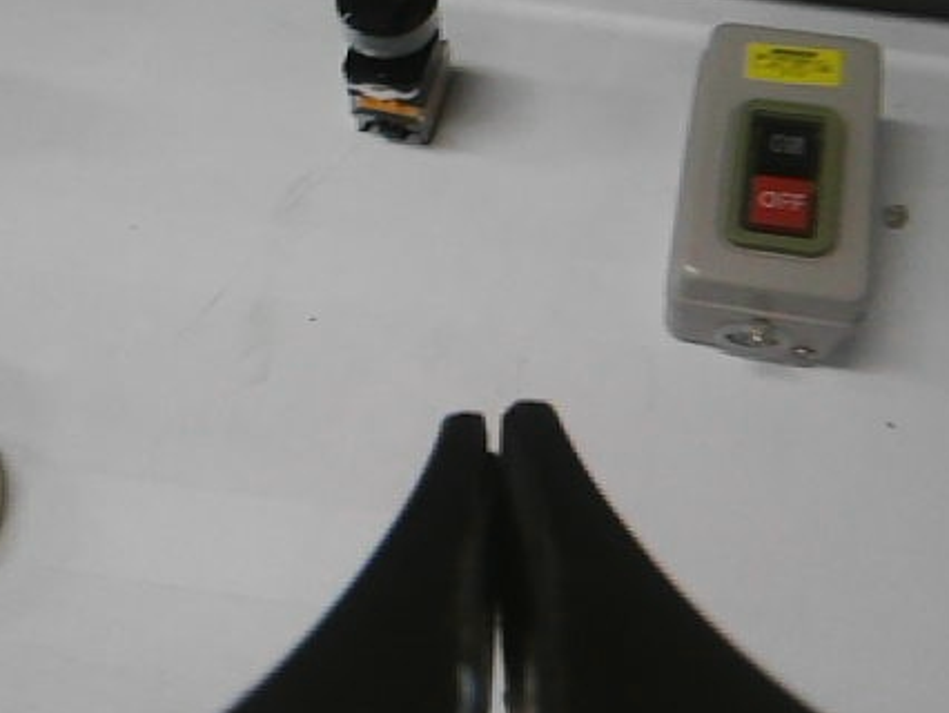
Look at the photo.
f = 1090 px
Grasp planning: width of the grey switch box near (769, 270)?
58 mm
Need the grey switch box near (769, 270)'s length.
109 mm
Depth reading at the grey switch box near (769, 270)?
326 mm
